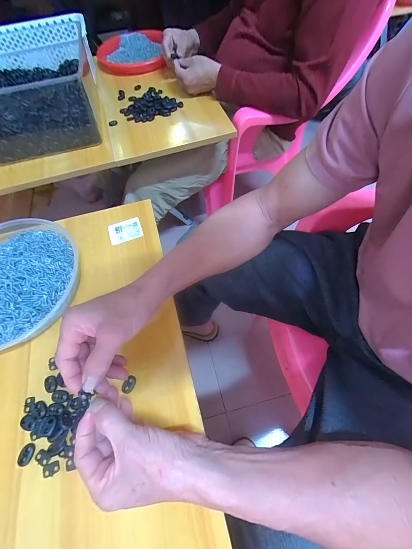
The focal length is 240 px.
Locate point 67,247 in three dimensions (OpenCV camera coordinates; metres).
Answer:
(-0.237, -0.046, 0.407)

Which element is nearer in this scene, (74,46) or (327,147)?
(327,147)

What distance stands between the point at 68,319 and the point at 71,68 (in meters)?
0.632

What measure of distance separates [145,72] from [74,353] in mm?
853

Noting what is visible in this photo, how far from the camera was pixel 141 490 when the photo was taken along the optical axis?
0.201 metres

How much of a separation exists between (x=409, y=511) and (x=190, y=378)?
0.235m

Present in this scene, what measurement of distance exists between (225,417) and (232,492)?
0.575 meters

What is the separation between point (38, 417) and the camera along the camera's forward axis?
30.0 centimetres

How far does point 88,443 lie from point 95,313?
0.409 ft

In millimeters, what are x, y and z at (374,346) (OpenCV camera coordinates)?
(242, 103, 342)

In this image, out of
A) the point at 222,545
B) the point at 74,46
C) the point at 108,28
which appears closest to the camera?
the point at 222,545

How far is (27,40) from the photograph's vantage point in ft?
2.220

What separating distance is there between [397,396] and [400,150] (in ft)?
1.050

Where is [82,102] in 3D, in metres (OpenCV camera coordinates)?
(-0.266, -0.371, 0.512)

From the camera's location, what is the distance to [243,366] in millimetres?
803

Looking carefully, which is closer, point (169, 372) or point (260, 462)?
point (260, 462)

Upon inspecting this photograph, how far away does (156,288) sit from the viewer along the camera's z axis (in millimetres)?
280

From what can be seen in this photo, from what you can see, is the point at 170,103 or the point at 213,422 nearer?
the point at 170,103

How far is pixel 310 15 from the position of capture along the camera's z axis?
19.43 inches

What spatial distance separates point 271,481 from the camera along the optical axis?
21.5cm

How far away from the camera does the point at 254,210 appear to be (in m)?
0.355

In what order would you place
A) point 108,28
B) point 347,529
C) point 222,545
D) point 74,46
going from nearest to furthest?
point 347,529 < point 222,545 < point 74,46 < point 108,28

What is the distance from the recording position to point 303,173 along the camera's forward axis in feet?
1.017
